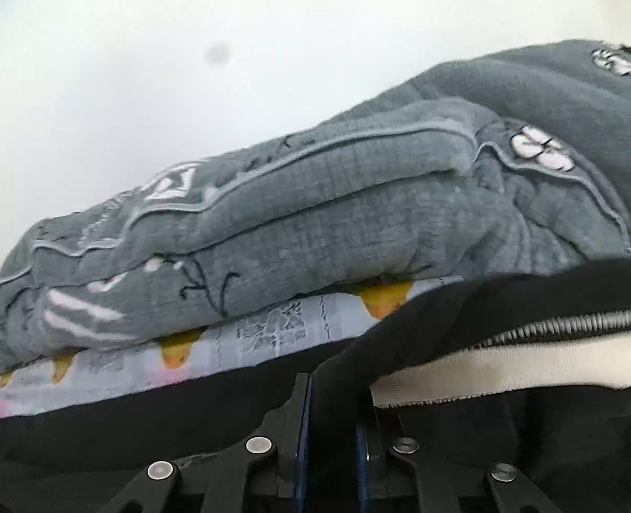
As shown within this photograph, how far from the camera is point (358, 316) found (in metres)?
0.304

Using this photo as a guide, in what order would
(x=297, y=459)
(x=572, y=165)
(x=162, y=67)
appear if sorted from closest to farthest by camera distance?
(x=297, y=459)
(x=572, y=165)
(x=162, y=67)

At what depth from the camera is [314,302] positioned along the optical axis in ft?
1.089

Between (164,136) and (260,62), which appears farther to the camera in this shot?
(164,136)

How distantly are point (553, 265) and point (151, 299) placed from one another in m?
0.402

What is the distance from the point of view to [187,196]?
330mm

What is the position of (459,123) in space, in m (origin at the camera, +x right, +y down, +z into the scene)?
(0.135, -0.133, 0.272)

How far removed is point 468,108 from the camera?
315 millimetres

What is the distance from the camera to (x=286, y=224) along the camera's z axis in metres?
0.282

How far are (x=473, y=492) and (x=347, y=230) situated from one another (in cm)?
23.6

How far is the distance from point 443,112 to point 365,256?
6.90 inches

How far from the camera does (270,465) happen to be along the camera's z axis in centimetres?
6.8

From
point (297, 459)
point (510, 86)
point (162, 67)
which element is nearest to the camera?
point (297, 459)

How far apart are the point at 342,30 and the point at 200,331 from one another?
524 millimetres

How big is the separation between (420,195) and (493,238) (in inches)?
3.18

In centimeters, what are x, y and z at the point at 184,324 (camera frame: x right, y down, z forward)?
(-14.1, 7.0, 32.2)

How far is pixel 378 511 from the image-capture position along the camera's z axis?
5.7cm

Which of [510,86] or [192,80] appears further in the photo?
[192,80]

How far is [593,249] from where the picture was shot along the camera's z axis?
0.221 metres

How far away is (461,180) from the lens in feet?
0.851

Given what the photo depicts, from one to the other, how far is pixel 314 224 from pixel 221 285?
105 millimetres

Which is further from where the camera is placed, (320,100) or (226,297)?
(320,100)

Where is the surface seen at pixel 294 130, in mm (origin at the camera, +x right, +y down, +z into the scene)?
(-38, -223, 540)
